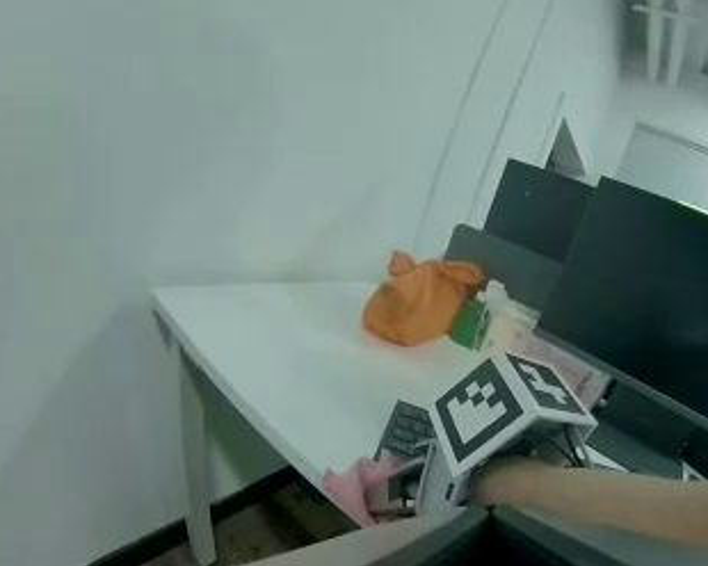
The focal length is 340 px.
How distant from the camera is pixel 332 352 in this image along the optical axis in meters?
0.572

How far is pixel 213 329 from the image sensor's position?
55.7 centimetres

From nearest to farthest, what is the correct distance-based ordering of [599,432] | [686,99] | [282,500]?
1. [599,432]
2. [282,500]
3. [686,99]

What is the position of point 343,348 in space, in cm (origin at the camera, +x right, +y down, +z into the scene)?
(-2.0, 11.0, 60.1)

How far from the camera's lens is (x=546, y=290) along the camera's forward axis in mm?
688

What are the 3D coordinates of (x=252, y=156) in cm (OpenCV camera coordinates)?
(-20.7, -24.9, 71.6)

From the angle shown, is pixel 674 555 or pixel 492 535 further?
pixel 492 535

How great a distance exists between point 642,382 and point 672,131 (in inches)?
126.09

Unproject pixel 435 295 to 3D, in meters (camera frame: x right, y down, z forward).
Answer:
(0.161, 0.023, 0.695)

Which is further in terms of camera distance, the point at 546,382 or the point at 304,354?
the point at 304,354

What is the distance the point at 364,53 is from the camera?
2.567 ft

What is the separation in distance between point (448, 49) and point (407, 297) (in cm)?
80.3

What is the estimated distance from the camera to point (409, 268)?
0.701 m

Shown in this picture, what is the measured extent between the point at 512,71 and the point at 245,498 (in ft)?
5.872

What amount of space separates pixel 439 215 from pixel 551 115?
1.056 metres

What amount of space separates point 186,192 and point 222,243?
0.125m

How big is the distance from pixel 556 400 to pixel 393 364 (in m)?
0.419

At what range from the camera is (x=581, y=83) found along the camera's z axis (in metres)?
1.747

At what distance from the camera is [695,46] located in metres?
1.727

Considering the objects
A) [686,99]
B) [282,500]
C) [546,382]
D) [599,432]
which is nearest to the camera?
[546,382]

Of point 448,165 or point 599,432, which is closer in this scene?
point 599,432

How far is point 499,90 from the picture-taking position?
3.933 feet

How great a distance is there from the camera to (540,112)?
149.9 cm
